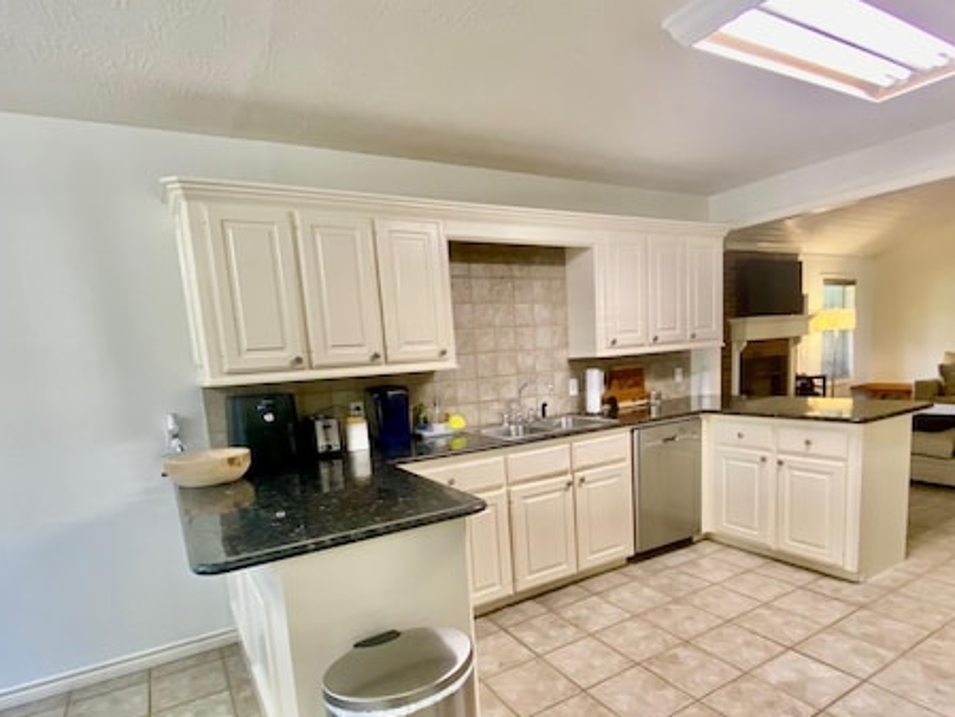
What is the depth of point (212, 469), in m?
2.164
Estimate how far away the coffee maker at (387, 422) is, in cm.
300.8
